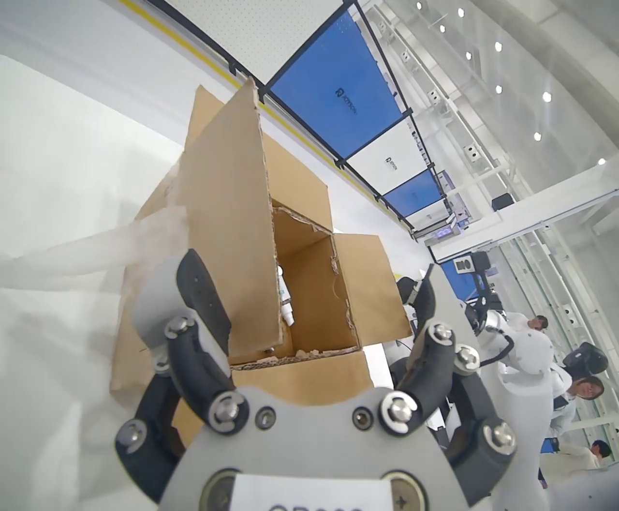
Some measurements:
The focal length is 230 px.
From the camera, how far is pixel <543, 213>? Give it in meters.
approximately 4.323 meters
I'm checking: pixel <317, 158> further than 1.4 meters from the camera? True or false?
true
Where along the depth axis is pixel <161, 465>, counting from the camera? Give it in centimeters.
approximately 5.9 centimeters
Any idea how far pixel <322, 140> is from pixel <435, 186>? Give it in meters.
approximately 2.543 meters
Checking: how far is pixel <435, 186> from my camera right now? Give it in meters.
approximately 4.278 meters
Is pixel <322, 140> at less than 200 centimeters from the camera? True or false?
false
